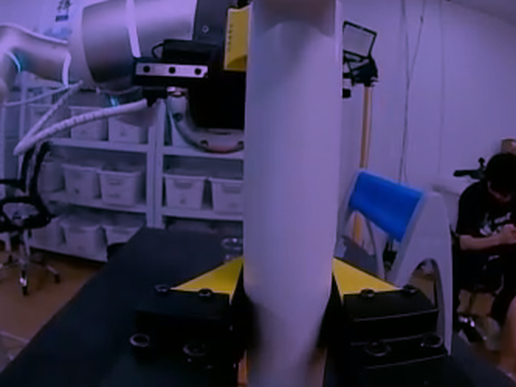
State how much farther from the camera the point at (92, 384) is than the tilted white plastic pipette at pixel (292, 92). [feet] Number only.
0.9

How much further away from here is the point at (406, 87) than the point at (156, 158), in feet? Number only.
1.6

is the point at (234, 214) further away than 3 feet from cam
Yep.

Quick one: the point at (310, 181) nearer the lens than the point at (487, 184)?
Yep.

